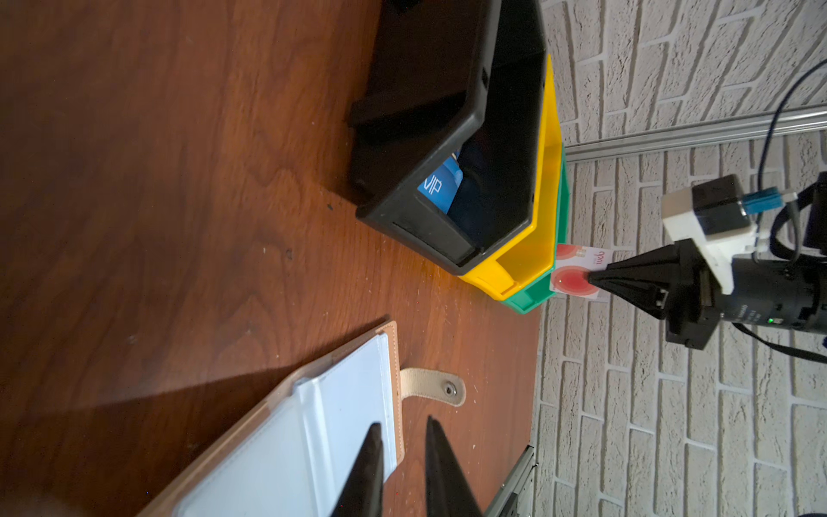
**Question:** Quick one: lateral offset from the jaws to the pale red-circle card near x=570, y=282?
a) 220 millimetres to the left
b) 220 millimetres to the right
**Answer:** b) 220 millimetres to the right

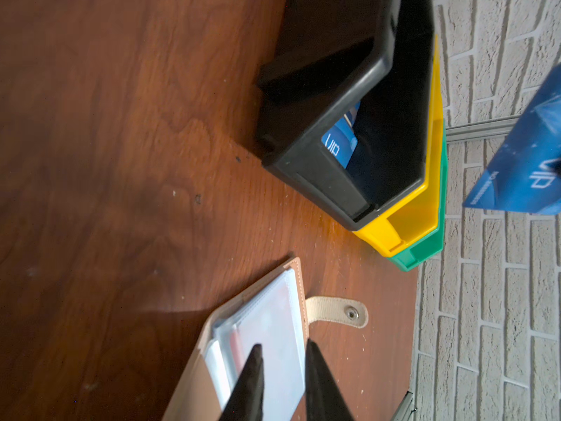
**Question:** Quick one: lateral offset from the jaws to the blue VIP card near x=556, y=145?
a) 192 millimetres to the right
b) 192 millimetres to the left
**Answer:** a) 192 millimetres to the right

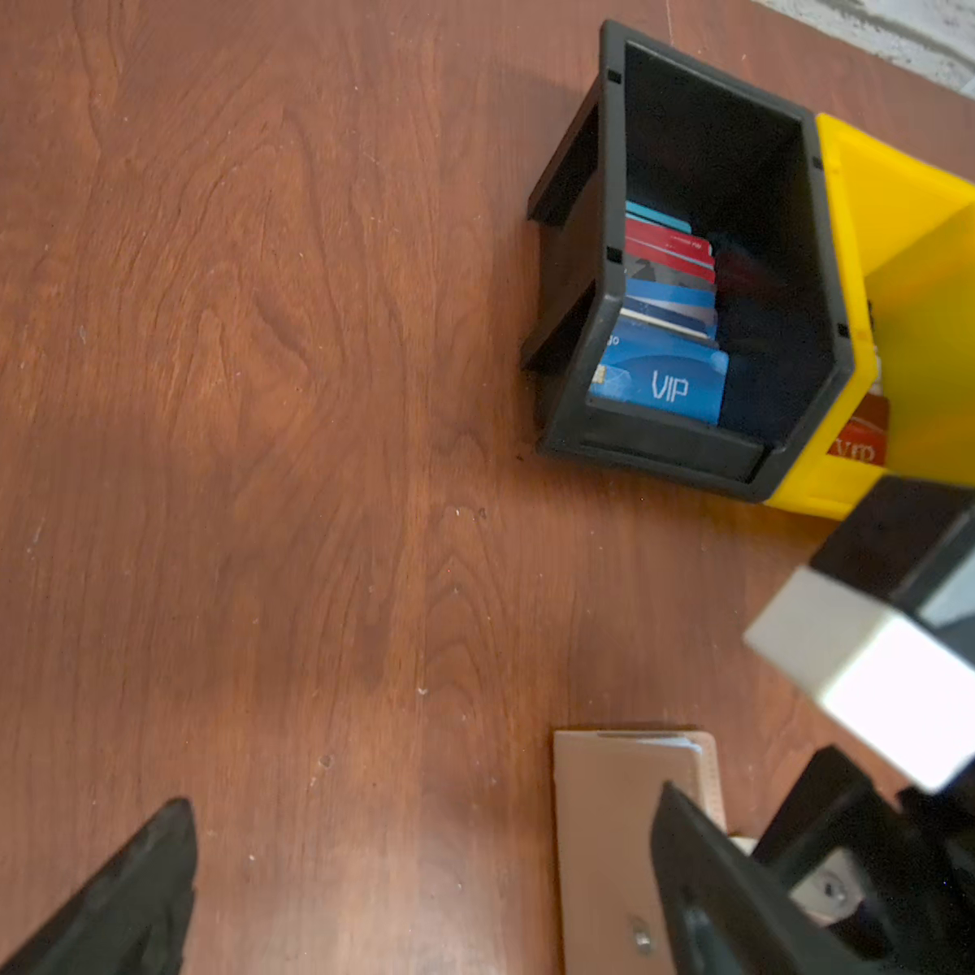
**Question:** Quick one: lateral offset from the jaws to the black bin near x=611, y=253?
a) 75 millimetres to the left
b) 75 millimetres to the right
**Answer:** b) 75 millimetres to the right

